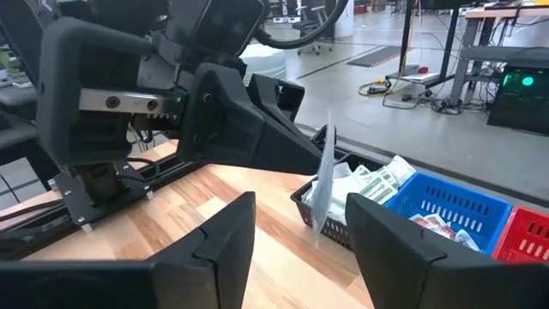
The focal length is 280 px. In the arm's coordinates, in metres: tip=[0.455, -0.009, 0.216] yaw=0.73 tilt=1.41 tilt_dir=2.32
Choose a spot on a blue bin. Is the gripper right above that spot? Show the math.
Blue bin: pixel (477, 213)
Spot straight below the gripper: below the picture
Gap right in the picture ≈ 0.225 m
Gap up in the picture ≈ 0.187 m
Picture right, in the arm's axes = (cos(yaw), sin(yaw)) = (cos(0.73), sin(0.73)) = (0.745, 0.667)
Picture up, in the arm's axes = (-sin(yaw), cos(yaw)) = (-0.667, 0.745)
Move = gap right · picture right + gap up · picture up = 0.225 · (0.745, 0.667) + 0.187 · (-0.667, 0.745) = (0.043, 0.289) m
Target = tip + move = (0.455, -0.009) + (0.043, 0.289) = (0.498, 0.280) m
Length of the move = √(0.043² + 0.289²) = 0.292 m
Lined up (within 0.02 m)? 0.292 ≥ 0.02, so no
